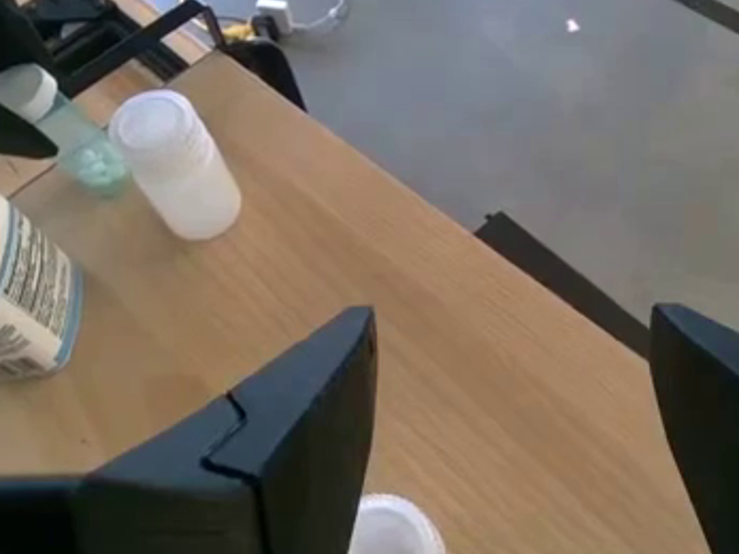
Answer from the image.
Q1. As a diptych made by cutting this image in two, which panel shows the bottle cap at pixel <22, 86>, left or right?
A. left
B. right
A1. A.

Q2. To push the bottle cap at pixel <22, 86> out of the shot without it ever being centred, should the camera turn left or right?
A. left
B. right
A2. B.

